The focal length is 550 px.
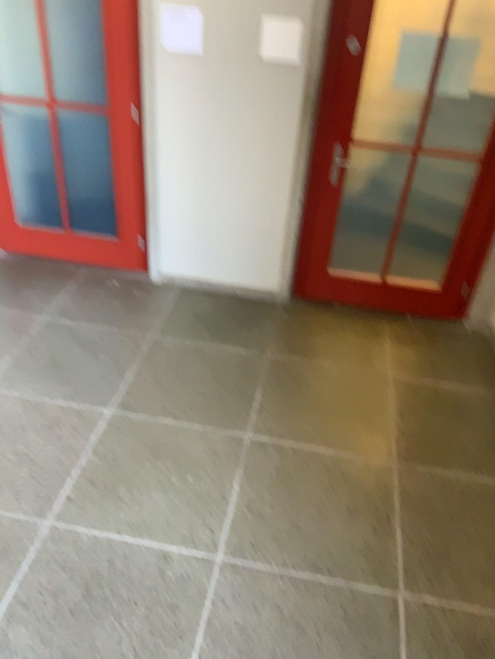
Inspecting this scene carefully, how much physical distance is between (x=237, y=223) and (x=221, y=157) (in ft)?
1.47

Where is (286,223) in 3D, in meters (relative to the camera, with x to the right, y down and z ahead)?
(0.26, -0.64, 3.55)

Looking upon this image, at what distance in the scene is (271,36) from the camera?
2.94 m

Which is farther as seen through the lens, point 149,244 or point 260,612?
point 149,244

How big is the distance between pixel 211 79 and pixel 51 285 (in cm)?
173

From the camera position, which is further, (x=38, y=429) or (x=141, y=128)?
(x=141, y=128)

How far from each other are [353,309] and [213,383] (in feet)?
4.13

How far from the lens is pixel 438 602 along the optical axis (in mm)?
2127

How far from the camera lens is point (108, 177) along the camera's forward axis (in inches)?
143

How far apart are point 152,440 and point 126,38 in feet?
7.43

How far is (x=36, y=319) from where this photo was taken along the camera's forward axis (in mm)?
3438

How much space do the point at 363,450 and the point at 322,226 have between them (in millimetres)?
1511

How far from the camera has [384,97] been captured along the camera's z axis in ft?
10.2

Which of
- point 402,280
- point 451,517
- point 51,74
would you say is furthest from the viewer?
point 402,280

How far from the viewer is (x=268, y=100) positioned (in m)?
3.15

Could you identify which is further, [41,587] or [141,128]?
[141,128]

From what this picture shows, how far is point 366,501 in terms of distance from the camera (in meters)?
2.48

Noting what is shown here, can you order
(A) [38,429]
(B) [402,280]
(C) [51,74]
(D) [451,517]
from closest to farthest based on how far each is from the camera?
(D) [451,517]
(A) [38,429]
(C) [51,74]
(B) [402,280]

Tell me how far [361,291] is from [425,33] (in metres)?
1.58

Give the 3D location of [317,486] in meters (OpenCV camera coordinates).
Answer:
(0.32, 0.76, 2.53)

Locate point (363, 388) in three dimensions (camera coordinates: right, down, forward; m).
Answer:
(0.66, 0.38, 3.12)

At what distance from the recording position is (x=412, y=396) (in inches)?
121

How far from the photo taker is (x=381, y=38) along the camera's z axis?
295cm
